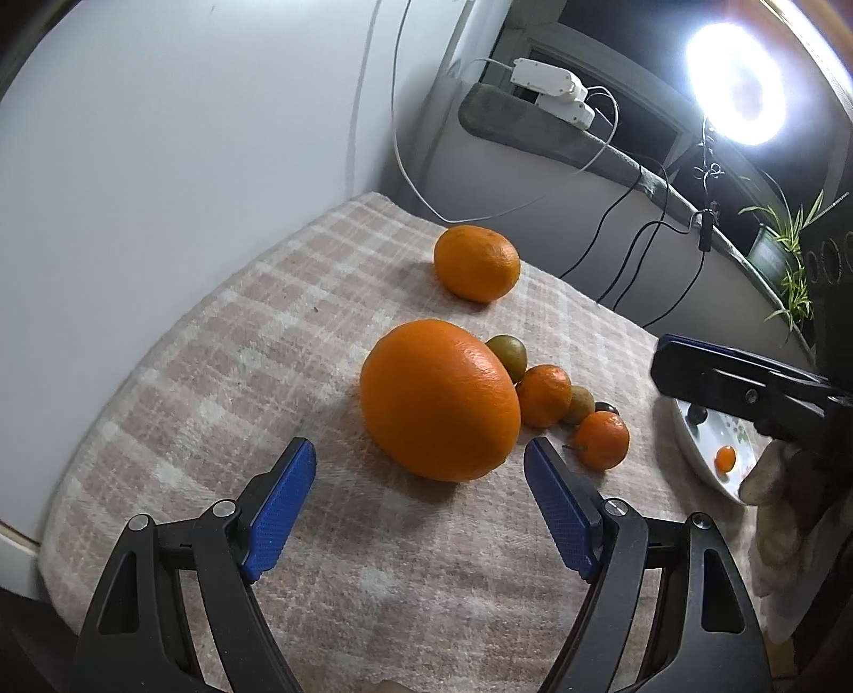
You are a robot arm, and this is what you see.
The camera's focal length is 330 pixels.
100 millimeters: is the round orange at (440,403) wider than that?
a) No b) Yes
a
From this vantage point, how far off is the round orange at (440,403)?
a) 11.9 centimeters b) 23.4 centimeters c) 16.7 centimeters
a
